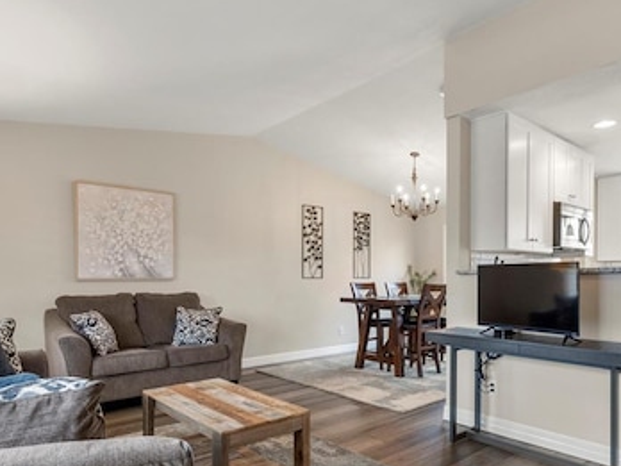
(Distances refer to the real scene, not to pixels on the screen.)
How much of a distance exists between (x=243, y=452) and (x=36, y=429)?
1.69 meters

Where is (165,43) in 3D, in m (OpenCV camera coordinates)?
(-0.92, -1.19, 3.20)

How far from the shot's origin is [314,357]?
19.4 ft

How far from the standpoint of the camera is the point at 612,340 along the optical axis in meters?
2.44

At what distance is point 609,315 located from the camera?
97.7 inches

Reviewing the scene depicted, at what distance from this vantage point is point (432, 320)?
16.7 feet

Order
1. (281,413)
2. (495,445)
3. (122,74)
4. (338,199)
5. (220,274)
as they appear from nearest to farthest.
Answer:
(281,413) → (495,445) → (122,74) → (220,274) → (338,199)

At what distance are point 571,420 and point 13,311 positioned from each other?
4.53 meters

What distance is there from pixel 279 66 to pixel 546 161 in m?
2.23

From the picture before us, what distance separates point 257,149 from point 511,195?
337 centimetres

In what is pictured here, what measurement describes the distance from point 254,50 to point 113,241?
96.9 inches

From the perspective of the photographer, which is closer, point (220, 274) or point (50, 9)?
point (50, 9)

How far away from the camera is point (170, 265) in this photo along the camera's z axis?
5.07 meters

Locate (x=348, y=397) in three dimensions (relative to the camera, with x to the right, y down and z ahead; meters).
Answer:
(0.35, 1.46, 3.92)

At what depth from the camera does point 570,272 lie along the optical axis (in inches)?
94.9

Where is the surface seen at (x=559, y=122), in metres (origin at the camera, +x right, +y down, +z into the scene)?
(1.94, -0.84, 3.57)

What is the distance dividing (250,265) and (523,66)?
3662 millimetres

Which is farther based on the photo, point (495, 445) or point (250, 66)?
point (250, 66)

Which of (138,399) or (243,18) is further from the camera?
(138,399)

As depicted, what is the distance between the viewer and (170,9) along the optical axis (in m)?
2.82

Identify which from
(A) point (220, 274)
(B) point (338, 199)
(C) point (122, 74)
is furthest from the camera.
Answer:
(B) point (338, 199)

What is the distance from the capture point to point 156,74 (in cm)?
366

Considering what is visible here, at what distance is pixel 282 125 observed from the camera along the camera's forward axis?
17.6 ft
